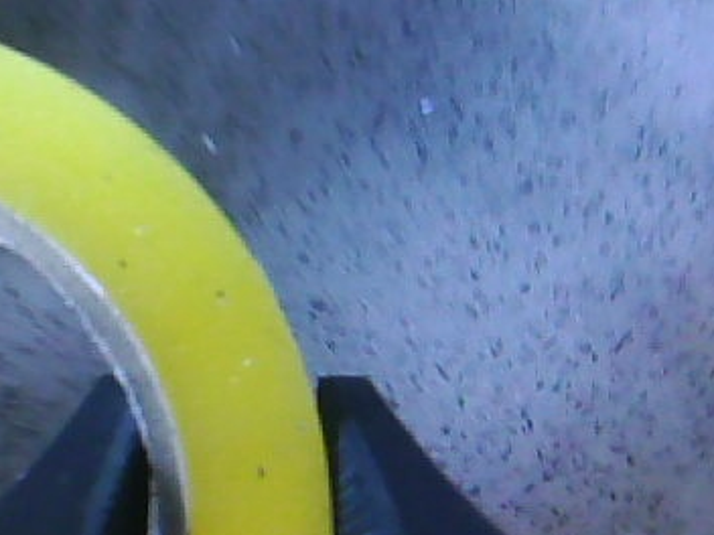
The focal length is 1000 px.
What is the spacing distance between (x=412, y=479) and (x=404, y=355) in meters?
0.13

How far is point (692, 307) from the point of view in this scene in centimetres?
24.0

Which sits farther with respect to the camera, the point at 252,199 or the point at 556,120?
the point at 556,120

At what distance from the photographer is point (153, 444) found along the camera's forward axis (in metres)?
0.10

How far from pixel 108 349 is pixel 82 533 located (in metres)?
0.02

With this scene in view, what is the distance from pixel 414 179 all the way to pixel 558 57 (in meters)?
0.05

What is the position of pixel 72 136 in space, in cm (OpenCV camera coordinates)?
(-2.8, -1.3, 9.4)

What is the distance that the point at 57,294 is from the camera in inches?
7.89

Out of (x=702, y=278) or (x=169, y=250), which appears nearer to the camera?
(x=169, y=250)

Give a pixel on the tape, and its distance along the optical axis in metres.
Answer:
[203,327], 0.097 metres

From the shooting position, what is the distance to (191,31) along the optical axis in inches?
8.40

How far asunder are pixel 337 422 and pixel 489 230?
0.13 metres

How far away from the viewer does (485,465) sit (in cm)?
22.4

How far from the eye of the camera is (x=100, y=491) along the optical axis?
85 mm

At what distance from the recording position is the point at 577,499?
0.748 feet

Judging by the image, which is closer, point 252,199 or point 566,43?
point 252,199

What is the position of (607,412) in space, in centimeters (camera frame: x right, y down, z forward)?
(5.4, 3.1, 23.2)

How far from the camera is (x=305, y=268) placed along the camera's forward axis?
0.22 metres
